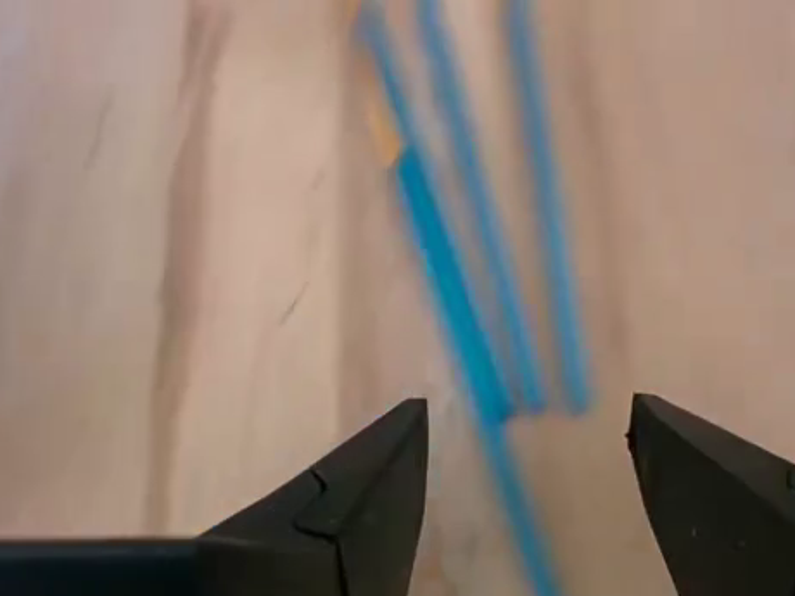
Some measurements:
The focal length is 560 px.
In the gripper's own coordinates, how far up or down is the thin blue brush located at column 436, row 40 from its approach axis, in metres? up 0.078 metres
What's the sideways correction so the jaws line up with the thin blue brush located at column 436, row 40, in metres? left 0.022 metres
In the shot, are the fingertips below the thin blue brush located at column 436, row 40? yes
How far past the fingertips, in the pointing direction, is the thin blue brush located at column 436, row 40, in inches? 3.9 inches
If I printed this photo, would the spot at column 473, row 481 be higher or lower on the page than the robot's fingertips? lower
